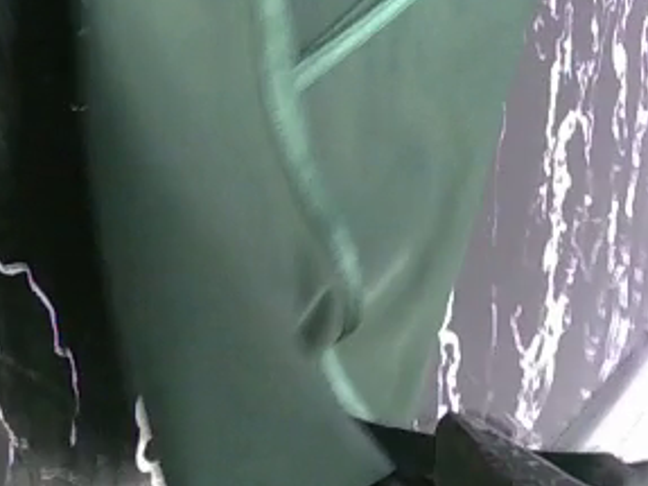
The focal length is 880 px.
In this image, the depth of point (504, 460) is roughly 12.2cm.
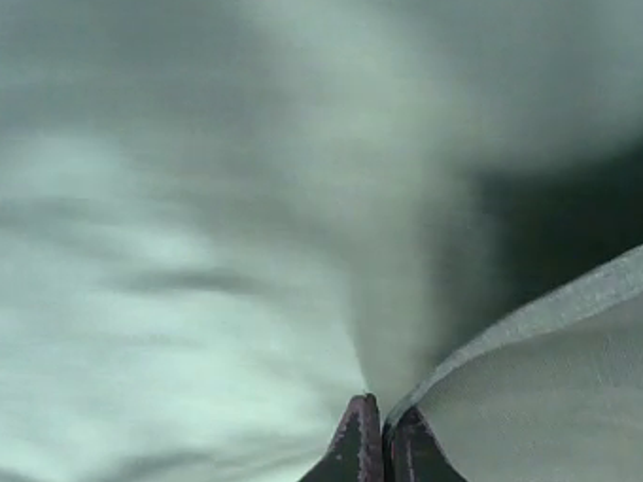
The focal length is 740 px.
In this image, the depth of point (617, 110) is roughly 14.8cm.
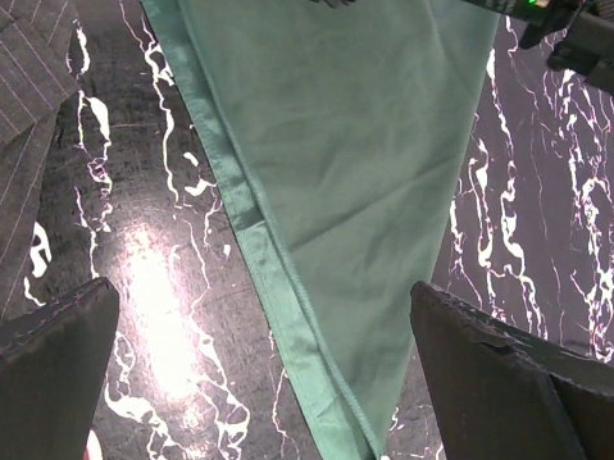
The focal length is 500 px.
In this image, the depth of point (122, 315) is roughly 31.5cm.
